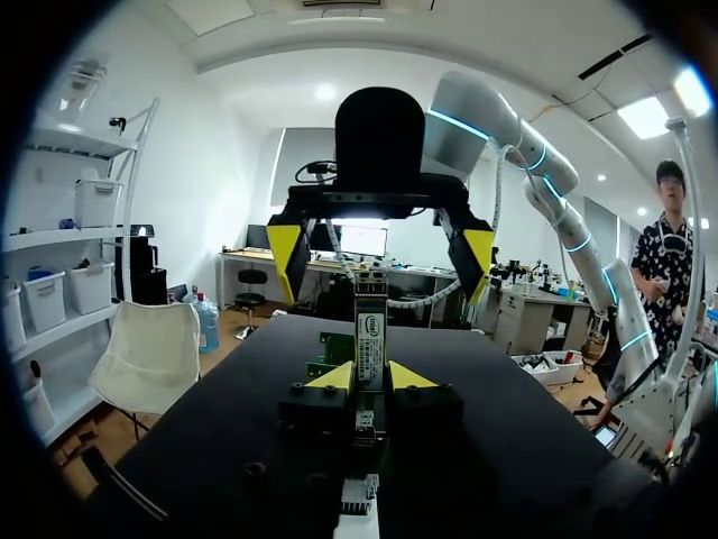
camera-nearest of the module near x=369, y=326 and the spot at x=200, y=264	the module near x=369, y=326
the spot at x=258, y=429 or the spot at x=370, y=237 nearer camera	the spot at x=258, y=429
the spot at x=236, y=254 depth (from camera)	2.5 meters
